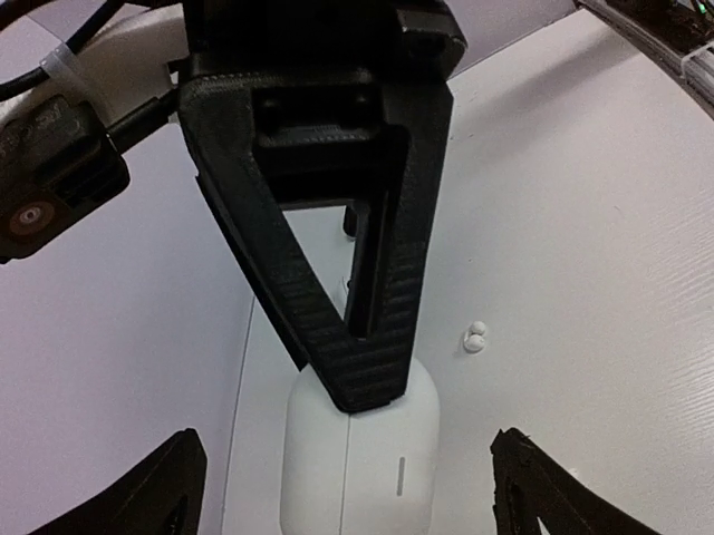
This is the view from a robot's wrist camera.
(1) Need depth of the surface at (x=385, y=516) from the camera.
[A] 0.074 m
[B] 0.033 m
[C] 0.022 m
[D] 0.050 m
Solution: A
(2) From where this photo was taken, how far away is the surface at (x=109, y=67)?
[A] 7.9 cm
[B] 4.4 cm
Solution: A
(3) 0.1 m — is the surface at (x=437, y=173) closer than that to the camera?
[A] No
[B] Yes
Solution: B
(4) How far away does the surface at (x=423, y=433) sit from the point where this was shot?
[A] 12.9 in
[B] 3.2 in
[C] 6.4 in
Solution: B
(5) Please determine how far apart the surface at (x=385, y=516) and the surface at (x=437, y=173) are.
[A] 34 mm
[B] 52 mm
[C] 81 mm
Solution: C
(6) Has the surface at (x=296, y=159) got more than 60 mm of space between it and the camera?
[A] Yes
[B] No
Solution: A
